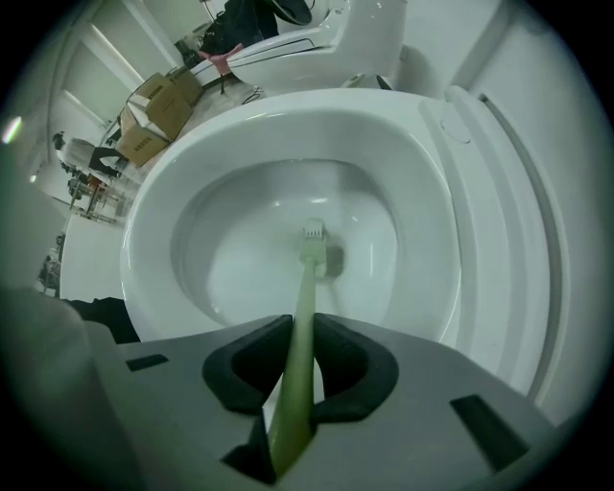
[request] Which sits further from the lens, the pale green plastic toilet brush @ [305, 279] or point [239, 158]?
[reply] Point [239, 158] is the more distant one.
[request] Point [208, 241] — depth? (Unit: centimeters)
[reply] Estimated at 26.1 cm.
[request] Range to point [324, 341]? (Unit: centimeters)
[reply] Approximately 8.3 cm.
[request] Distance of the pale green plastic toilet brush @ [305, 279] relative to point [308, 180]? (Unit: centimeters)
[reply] Best guess: 17.4 cm.
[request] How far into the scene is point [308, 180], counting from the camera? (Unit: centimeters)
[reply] I'd say 23.8 cm.
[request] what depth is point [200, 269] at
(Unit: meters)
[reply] Close to 0.239 m.
